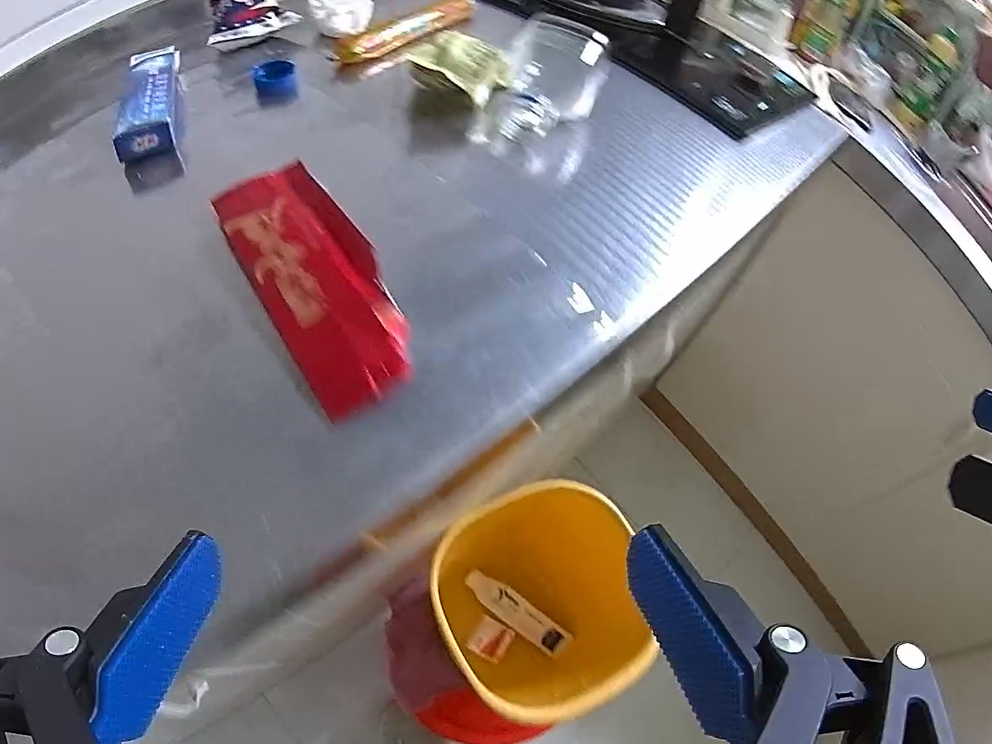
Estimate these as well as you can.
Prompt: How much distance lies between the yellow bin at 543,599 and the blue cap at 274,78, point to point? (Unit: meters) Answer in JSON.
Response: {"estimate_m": 0.655}

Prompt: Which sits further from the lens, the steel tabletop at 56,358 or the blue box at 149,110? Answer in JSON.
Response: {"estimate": "blue box"}

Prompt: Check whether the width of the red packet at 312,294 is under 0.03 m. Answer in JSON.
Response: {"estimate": false}

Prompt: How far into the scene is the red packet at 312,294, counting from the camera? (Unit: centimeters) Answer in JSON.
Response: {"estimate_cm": 20.7}

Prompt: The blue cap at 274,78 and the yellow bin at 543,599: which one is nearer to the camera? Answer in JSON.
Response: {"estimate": "blue cap"}

